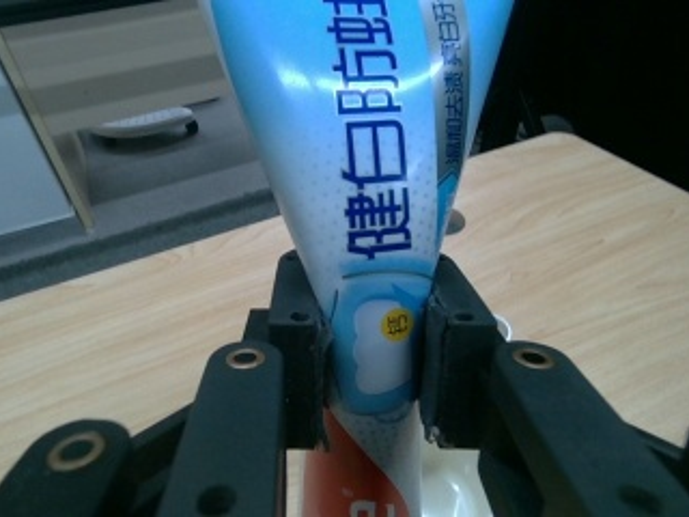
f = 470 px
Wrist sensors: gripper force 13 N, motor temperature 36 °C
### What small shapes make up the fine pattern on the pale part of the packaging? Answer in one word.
Dots

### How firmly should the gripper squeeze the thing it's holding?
Gently, so nothing squirts out

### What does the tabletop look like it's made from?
It seems to be made of light wood or a wood-look laminate.

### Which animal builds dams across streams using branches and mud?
The beaver

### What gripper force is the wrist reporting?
13 N

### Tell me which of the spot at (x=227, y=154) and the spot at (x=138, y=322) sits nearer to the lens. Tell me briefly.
The spot at (x=138, y=322) is closer.

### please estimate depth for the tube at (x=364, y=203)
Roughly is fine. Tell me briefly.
8 centimetres, roughly.

